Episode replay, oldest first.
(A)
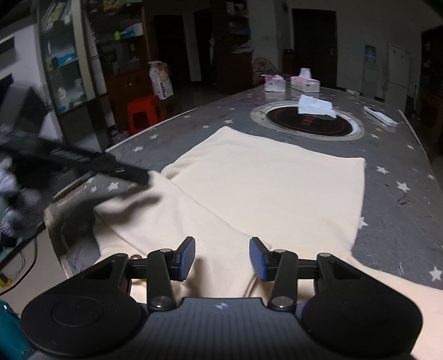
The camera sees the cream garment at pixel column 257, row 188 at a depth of 0.26 meters.
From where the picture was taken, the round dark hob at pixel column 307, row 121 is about 0.47 meters away.
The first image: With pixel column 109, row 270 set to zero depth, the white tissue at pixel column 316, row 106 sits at 0.48 meters.
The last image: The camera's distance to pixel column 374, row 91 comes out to 3.11 meters.
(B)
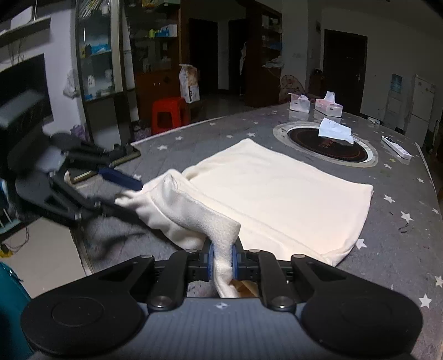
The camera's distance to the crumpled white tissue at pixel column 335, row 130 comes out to 0.58 meters.
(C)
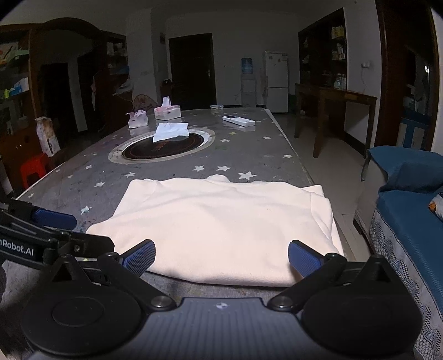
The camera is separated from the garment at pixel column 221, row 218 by 0.21 meters.
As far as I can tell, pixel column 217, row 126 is 0.69 meters from the camera.
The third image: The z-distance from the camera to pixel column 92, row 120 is 3.89 meters.
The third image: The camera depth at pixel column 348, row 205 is 1.34 meters.
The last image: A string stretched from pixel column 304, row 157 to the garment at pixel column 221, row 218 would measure 2.17 meters.
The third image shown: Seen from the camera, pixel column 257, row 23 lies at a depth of 3.52 meters.
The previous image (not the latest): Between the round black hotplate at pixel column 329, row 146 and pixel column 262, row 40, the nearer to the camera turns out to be the round black hotplate at pixel column 329, row 146.
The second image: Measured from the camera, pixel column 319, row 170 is 0.35 meters away.
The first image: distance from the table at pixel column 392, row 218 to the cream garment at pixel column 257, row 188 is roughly 0.19 meters
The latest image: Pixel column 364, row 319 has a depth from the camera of 0.04 meters.
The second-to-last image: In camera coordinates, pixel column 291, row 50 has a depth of 3.32 meters.
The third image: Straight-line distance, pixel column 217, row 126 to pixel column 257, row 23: 4.71 meters.
